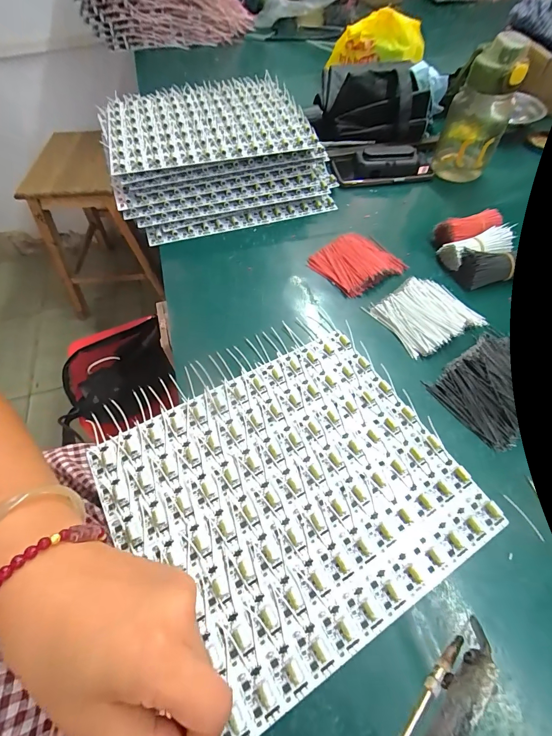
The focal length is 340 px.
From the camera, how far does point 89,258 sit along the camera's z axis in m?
1.542

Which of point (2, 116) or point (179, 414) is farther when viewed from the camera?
point (2, 116)

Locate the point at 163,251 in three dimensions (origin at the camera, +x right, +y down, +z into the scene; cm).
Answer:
(-15.9, -16.5, 47.6)

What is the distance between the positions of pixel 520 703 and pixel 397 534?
0.121m

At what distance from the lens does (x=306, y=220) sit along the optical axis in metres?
0.513

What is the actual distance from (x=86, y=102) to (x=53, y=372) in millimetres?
880

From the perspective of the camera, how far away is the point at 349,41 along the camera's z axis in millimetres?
685

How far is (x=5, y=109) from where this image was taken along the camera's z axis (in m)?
1.052

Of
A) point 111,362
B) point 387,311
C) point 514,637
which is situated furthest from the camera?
point 111,362

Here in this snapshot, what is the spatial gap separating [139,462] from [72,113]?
1.276 metres

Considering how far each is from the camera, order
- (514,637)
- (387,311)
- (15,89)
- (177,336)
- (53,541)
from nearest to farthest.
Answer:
(53,541) → (514,637) → (387,311) → (177,336) → (15,89)

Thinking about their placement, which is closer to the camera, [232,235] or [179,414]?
[179,414]

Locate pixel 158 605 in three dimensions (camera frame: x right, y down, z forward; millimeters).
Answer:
(-56, 112, 159)

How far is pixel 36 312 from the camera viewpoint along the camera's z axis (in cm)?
135.3

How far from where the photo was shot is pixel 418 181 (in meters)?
0.553

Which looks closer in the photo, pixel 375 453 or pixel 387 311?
pixel 375 453

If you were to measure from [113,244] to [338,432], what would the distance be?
1600mm

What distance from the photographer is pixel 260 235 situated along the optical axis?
48.9 cm

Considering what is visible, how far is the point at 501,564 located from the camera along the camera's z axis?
0.887ft

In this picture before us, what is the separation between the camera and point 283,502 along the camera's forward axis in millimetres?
292

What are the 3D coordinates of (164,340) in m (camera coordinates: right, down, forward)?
(-0.151, -0.037, 0.456)

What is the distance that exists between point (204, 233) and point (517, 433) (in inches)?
18.02

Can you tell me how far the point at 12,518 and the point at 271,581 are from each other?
18.2 cm
